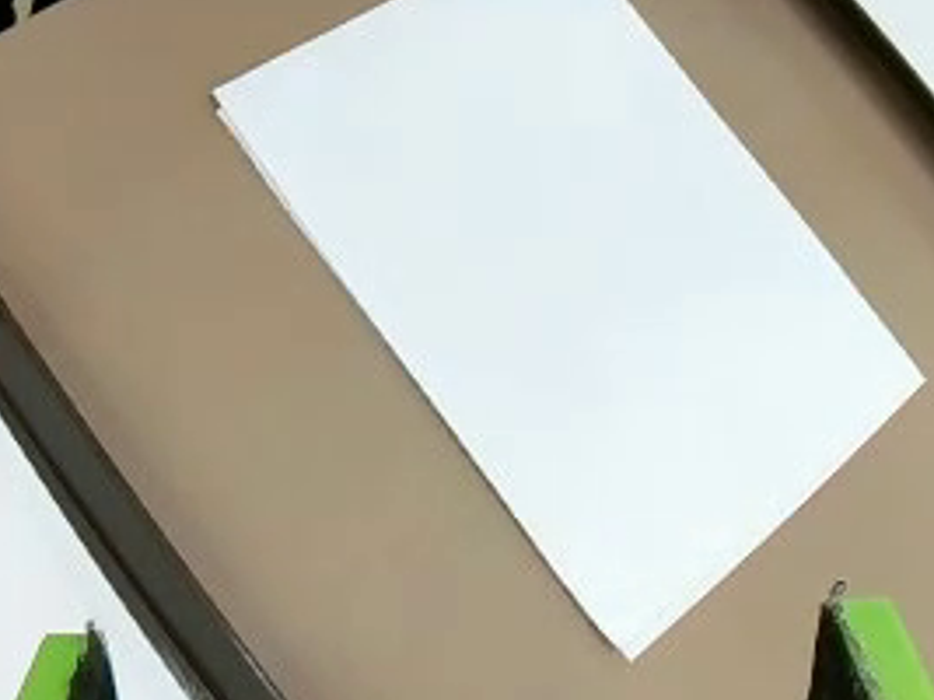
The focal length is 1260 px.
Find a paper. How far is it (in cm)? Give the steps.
Position in the image: (585, 271)
Edges: (379, 11), (778, 525)
Size in the image = sqrt((778 - 379)**2 + (525 - 11)**2) = 651 px
True size ~ 30.0 cm
Depth = focal length * true size / size in the image = 1260 * 30.0 / 651 = 58.1 cm
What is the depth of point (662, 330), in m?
0.562
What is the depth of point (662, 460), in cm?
54.0
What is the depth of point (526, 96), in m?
0.589
